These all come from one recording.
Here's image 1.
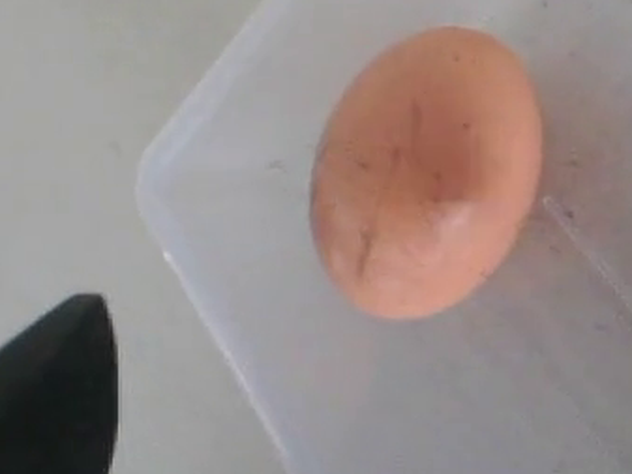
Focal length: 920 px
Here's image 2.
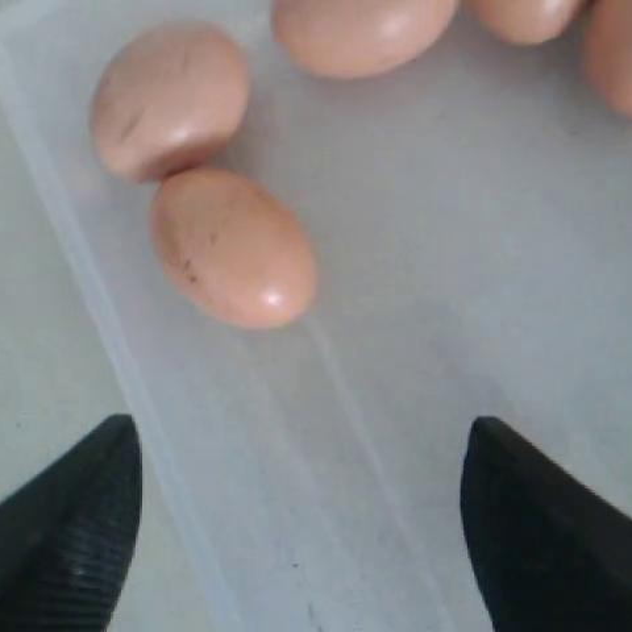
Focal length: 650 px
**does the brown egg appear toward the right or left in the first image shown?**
right

